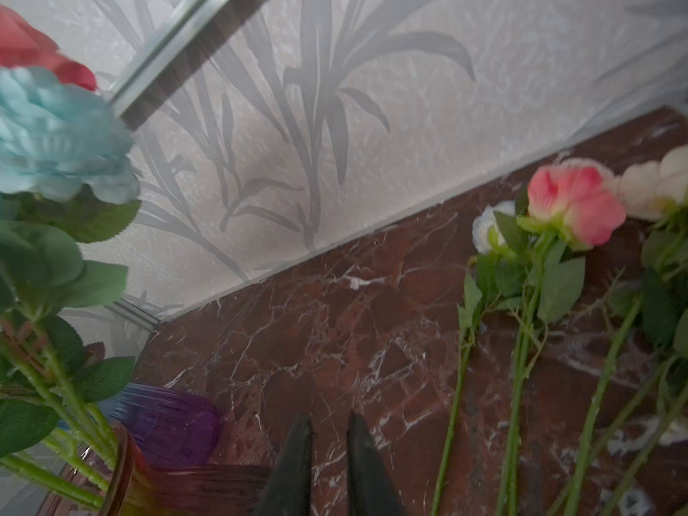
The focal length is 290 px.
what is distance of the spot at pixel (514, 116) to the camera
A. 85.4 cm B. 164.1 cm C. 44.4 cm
C
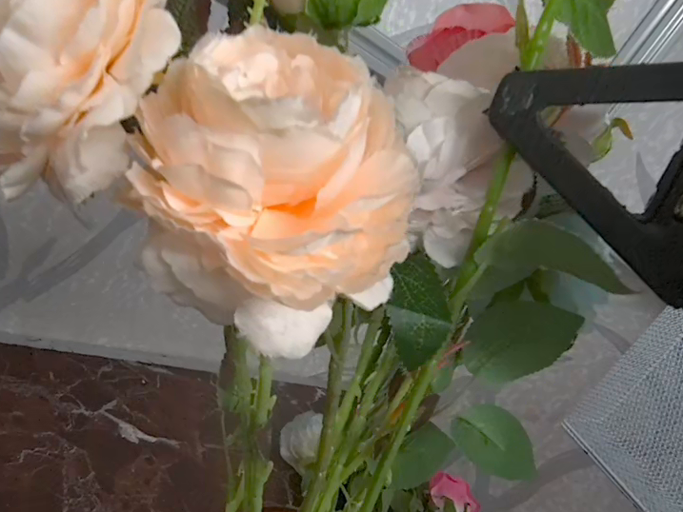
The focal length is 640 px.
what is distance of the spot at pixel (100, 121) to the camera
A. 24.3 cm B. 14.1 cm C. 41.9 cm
B
